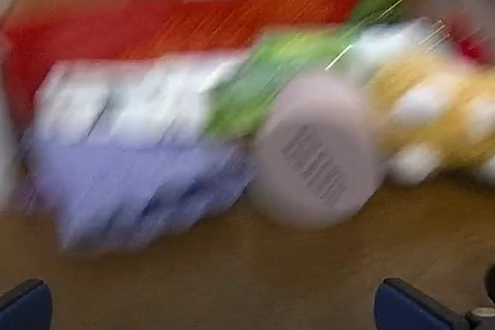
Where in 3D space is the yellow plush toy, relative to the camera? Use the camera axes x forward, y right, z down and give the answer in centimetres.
(22.7, 12.2, -2.1)
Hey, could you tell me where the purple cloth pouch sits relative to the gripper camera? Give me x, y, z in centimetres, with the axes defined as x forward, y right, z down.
(21.5, -3.3, 1.3)
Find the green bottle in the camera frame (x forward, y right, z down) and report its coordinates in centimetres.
(28.3, 2.1, -4.0)
